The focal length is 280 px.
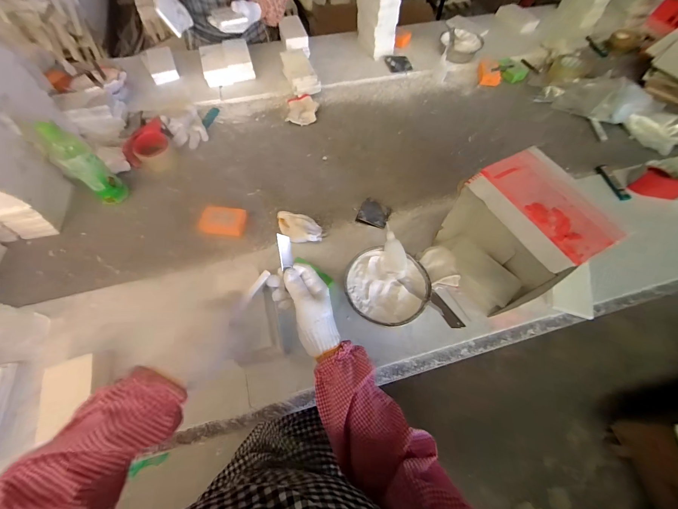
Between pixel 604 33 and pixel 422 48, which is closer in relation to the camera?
pixel 422 48

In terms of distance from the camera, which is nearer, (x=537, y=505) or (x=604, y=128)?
(x=604, y=128)

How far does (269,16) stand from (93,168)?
0.76m

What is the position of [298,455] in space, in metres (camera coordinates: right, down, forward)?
(-0.073, 0.361, 0.511)

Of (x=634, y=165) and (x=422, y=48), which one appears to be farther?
(x=422, y=48)

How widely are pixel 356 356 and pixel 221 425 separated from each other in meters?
0.28

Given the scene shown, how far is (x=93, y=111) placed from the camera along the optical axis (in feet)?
2.48

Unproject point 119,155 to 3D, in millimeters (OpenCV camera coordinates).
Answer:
(-567, -255, 736)

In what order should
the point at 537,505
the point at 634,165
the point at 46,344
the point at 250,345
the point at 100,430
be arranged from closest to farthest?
the point at 100,430 < the point at 250,345 < the point at 46,344 < the point at 634,165 < the point at 537,505

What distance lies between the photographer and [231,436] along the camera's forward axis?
1.16 m

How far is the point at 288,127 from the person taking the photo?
850 millimetres

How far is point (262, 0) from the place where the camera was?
0.93 m

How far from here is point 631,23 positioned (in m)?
1.18

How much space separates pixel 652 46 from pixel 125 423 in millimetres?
1824

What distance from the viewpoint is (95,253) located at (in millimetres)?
630

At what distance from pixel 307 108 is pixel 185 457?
1382 mm

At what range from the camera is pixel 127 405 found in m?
0.28

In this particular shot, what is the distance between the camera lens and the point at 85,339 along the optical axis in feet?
1.79

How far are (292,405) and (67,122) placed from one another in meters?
0.90

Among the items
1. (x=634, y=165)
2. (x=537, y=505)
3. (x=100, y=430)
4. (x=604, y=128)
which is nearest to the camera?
(x=100, y=430)

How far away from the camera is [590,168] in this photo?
799 millimetres

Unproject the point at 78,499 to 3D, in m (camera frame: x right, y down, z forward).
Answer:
(-0.234, 0.220, 0.255)

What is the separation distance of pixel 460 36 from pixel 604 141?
594 millimetres
